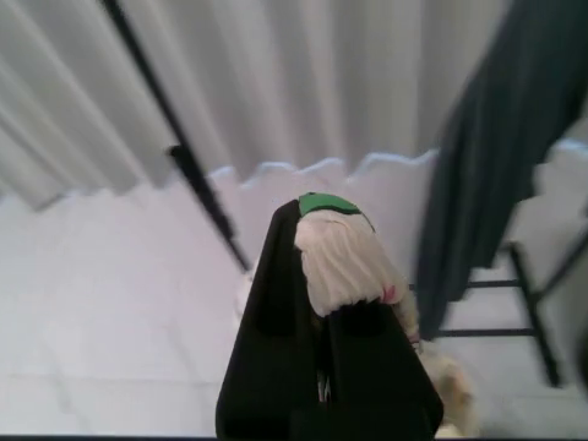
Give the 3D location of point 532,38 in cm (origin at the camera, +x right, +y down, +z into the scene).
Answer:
(22.2, -17.0, 38.3)

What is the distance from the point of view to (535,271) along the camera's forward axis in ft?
3.92

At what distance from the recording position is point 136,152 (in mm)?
1476

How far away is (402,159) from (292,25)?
0.66 meters

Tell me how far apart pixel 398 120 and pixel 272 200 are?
1.731ft

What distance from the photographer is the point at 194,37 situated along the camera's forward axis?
1.10m

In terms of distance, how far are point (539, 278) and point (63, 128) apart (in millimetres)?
1604

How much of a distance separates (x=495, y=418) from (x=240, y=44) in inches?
47.17

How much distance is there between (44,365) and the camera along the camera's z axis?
127.7cm

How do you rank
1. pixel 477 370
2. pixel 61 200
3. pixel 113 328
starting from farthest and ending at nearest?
pixel 61 200 > pixel 113 328 > pixel 477 370

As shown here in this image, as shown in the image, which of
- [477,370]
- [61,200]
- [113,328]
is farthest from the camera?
[61,200]

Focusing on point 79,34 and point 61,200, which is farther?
point 61,200

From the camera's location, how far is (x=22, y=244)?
1595mm

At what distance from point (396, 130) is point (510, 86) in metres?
1.01

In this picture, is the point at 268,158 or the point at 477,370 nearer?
the point at 477,370

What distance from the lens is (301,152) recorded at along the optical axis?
149.9 cm

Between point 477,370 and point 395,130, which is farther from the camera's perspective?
point 395,130

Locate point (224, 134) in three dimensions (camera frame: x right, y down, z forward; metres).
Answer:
(-0.243, -0.302, 1.392)

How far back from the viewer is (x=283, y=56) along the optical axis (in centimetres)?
116.4

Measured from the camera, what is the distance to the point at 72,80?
3.925ft

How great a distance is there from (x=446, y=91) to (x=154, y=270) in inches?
45.20

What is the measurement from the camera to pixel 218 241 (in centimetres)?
144.7

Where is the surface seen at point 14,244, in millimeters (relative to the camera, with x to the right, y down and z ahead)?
(-1184, 101, 1602)
